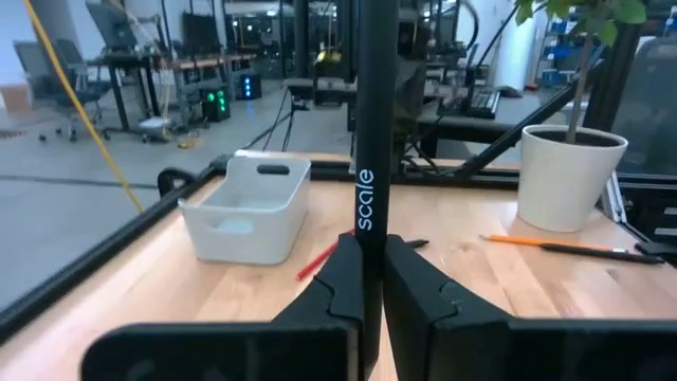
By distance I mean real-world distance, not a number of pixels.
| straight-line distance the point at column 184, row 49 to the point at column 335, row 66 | 197.4 in |
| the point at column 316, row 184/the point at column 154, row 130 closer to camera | the point at column 316, row 184 |
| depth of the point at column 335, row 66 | 16.2 in |
